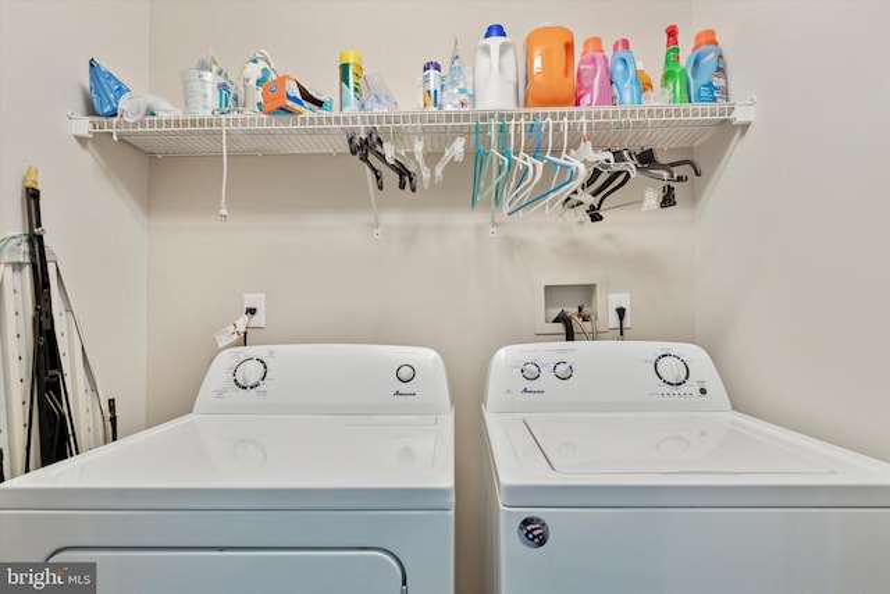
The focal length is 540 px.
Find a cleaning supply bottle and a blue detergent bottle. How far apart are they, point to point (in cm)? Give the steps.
Cleaning supply bottle: pixel (495, 71), depth ≈ 167.9 cm
Blue detergent bottle: pixel (707, 70), depth ≈ 171.0 cm
Offset in the image plane ≈ 67.8 cm
Depth offset = 171.0 - 167.9 = 3.1 cm
Total distance = sqrt(offset in the image plane^2 + depth offset^2) = sqrt(67.8^2 + 3.1^2) = 67.9 cm
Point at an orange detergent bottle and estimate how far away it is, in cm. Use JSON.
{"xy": [549, 67], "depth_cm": 166.6}
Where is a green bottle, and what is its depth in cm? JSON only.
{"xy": [675, 70], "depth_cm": 171.2}
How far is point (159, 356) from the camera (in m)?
1.979
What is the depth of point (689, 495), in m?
1.037
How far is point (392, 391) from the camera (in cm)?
166.4
